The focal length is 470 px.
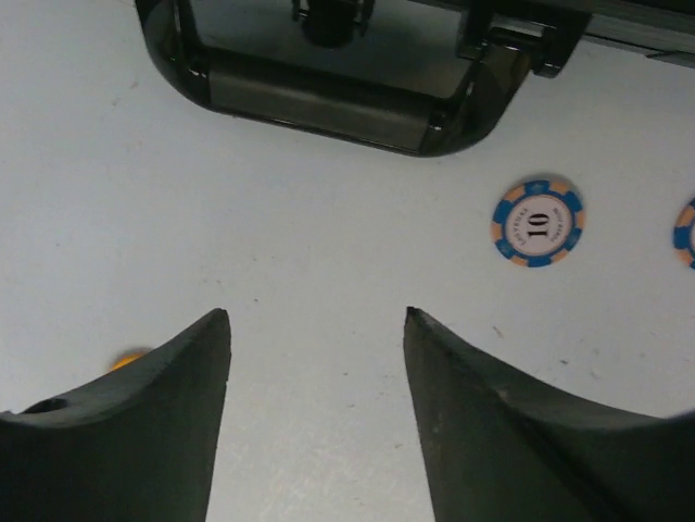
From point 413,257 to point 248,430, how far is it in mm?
134

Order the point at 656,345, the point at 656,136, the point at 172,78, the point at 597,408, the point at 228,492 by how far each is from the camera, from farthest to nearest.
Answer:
the point at 228,492, the point at 656,345, the point at 656,136, the point at 172,78, the point at 597,408

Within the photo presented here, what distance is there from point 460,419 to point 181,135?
0.575 ft

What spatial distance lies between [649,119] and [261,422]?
9.26 inches

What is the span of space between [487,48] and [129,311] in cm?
20.2

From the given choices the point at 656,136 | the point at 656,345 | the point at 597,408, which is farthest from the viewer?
the point at 656,345

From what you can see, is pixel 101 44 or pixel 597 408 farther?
pixel 101 44

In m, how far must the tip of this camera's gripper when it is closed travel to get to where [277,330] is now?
0.094

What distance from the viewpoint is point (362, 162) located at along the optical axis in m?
0.210

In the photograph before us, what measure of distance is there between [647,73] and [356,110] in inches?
4.74

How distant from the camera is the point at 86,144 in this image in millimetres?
210

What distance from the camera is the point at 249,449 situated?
26.2cm

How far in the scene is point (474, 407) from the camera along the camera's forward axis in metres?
0.084

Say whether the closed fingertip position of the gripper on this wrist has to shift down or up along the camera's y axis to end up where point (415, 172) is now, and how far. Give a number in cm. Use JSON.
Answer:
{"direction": "up", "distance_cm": 5.7}

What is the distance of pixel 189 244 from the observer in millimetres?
224

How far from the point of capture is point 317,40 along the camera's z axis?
0.531 feet

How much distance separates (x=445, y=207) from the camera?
21.6 centimetres

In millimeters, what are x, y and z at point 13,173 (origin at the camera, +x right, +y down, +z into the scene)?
(-162, -42, 214)

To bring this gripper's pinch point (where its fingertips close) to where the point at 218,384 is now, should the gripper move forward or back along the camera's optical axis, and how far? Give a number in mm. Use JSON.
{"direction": "back", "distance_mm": 25}

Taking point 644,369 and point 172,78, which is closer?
point 172,78

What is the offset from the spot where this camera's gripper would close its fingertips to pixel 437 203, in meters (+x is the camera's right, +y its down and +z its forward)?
(0.050, -0.044, 0.066)

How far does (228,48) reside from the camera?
0.644 ft

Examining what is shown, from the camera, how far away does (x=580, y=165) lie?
0.685ft

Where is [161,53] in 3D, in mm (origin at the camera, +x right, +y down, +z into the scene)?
(-71, -79, 173)

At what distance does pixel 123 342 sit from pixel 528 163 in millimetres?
219

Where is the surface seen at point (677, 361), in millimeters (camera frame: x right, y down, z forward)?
(161, 49, 237)

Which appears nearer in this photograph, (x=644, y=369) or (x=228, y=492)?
(x=644, y=369)
